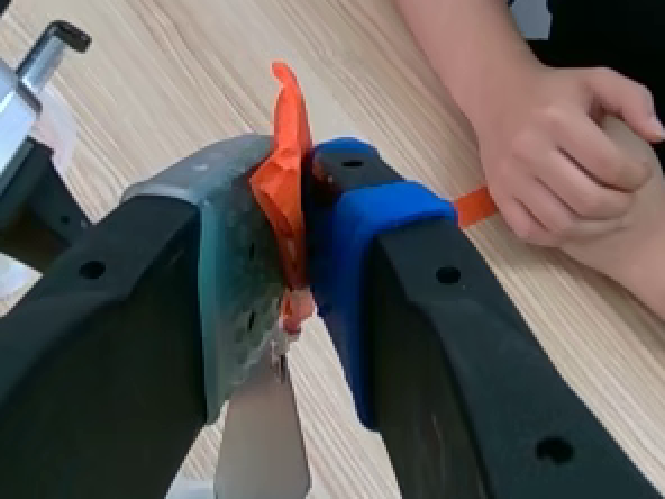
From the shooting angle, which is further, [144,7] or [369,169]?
[144,7]

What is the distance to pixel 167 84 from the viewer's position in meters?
0.542

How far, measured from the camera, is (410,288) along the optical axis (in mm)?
89

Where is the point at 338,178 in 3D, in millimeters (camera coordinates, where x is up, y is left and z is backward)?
(9, -1, -114)

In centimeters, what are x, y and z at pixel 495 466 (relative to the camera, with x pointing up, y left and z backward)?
(-1.6, -1.2, -6.6)

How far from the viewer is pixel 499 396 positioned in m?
0.073

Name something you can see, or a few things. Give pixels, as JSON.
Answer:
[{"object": "orange tag", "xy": [286, 160]}]

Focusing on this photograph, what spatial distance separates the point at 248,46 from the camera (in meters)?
0.579

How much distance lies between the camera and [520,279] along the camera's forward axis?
1.736 feet

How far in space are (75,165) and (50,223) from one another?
0.246 m

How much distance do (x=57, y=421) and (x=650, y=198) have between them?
494mm

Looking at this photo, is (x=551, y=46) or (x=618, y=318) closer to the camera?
(x=618, y=318)

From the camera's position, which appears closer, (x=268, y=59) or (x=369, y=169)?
(x=369, y=169)

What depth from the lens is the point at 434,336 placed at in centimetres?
8.2

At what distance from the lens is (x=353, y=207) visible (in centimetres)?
10.7

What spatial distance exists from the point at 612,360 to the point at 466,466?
1.538 ft

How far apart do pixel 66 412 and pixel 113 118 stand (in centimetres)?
45.8

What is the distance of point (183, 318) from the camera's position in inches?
4.06
